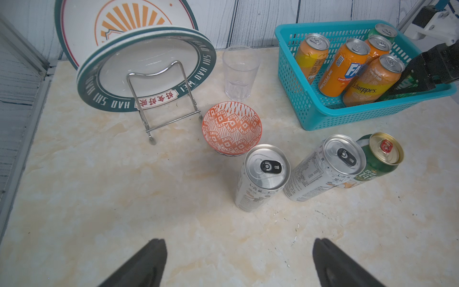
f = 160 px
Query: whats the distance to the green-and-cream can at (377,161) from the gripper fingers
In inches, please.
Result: That's about 10.1 inches.
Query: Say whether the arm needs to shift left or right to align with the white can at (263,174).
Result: Right!
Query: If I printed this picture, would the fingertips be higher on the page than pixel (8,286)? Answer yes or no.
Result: Yes.
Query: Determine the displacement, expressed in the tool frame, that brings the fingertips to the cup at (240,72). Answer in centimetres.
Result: In the tool frame, the offset from the fingertips to the cup at (240,72) is 1.1 centimetres right, 7.5 centimetres up and 29.6 centimetres forward.
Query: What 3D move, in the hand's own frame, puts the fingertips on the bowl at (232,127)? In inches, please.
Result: It's 0.2 inches left, 1.1 inches down and 10.9 inches forward in the gripper's frame.
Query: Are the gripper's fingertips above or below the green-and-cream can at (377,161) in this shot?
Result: The gripper's fingertips appear below the green-and-cream can at (377,161) in the shot.
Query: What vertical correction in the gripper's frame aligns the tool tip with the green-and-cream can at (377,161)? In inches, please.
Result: Move 1.2 inches down.
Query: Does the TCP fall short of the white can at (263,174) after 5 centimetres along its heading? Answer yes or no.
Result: yes
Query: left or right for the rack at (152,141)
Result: Left, as far as I can tell.
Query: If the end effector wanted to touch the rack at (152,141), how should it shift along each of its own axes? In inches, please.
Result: Measured from the fingertips in the gripper frame, the rack at (152,141) lies 6.7 inches left, 1.8 inches down and 9.6 inches forward.
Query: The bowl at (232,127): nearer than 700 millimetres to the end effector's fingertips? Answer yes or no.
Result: yes
